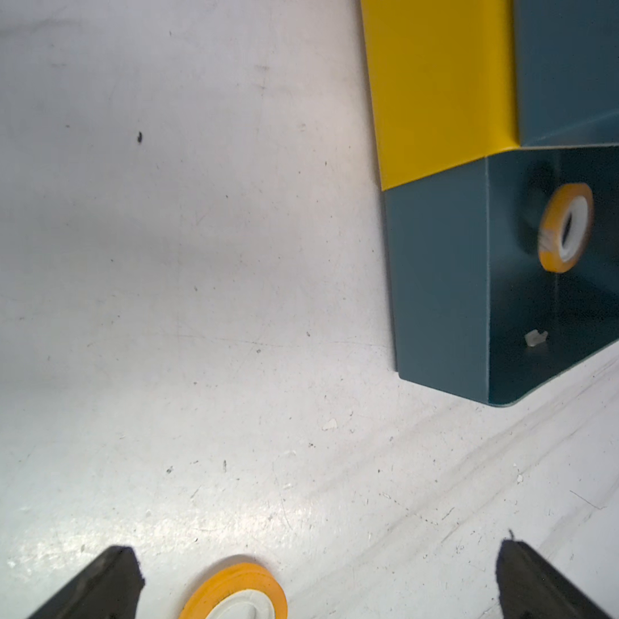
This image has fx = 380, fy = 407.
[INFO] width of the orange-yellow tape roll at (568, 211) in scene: 3.4 cm.
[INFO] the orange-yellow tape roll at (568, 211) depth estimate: 24.2 cm.
